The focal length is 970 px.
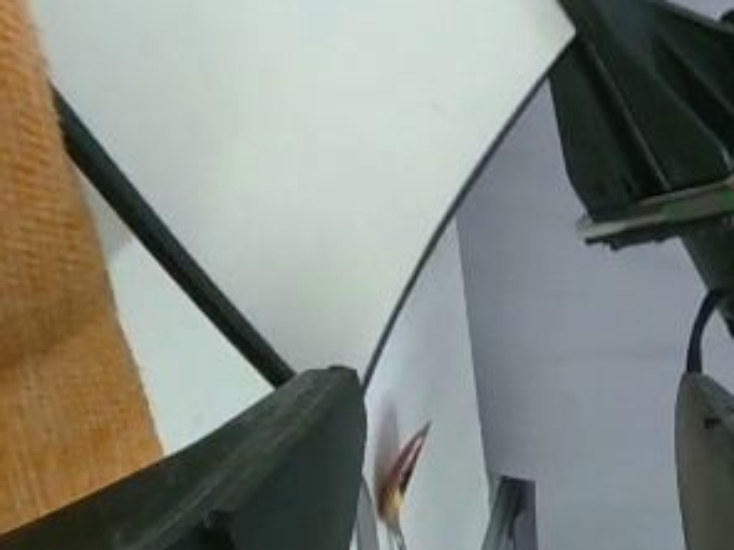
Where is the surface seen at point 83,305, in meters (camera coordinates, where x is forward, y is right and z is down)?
(0.164, -0.044, 0.005)

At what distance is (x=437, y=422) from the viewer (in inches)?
19.88

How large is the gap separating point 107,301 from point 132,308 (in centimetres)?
6.4

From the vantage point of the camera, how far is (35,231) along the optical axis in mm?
151

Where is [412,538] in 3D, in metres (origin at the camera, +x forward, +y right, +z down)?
(0.475, 0.023, 0.128)

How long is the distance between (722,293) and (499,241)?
26.1 centimetres

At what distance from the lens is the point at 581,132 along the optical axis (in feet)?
1.028

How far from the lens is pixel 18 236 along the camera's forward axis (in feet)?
0.489

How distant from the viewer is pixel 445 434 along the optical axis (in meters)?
0.523

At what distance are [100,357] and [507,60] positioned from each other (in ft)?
0.444

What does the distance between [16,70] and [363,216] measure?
8.0 centimetres

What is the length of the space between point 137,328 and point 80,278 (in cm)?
7.7

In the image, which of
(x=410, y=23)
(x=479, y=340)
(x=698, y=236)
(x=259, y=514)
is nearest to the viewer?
(x=259, y=514)

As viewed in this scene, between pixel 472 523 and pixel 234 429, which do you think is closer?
pixel 234 429

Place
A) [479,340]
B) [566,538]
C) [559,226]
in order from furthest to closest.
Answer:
[566,538]
[479,340]
[559,226]

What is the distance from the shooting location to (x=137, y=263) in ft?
0.772

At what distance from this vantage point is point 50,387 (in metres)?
0.167

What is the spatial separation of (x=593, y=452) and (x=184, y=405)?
0.474m

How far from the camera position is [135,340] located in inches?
9.25

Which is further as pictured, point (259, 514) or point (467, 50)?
point (467, 50)

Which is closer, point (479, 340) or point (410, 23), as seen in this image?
point (410, 23)

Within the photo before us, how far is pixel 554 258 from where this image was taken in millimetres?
595

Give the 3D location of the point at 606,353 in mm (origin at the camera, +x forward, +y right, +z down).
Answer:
(622, 157, 51)
